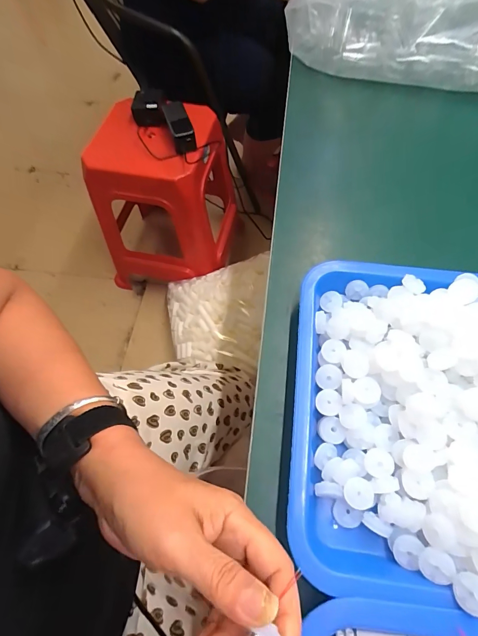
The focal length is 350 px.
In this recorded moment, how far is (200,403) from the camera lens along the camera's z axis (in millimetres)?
559

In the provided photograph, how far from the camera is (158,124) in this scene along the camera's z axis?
36.50 inches

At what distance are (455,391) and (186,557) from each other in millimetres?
222

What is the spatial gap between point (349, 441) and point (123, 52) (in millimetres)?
1284

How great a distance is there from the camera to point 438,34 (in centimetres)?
48.8

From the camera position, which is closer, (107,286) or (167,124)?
(167,124)

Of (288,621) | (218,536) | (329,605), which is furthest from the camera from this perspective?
(329,605)

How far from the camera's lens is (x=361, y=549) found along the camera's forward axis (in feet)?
0.84

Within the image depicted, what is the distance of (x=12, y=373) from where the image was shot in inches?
10.83

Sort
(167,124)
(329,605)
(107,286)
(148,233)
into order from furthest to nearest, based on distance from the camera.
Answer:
(148,233), (107,286), (167,124), (329,605)

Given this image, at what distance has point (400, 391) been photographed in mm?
279

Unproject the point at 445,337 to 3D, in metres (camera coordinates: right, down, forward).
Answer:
(0.165, 0.016, 0.281)

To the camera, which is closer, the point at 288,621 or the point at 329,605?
the point at 288,621

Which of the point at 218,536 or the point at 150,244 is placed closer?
the point at 218,536

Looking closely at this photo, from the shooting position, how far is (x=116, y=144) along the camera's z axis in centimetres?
93.7

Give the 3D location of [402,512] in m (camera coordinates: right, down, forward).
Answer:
(0.117, 0.139, 0.250)

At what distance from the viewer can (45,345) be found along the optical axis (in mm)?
287

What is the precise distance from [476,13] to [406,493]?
0.63m

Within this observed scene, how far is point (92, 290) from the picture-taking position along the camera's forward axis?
1.28 metres

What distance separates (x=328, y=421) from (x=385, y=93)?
20.14 inches

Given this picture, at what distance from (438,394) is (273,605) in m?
0.19

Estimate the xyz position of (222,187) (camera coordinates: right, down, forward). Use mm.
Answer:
(-63, -501, 1342)

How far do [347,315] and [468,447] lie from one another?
0.435 feet
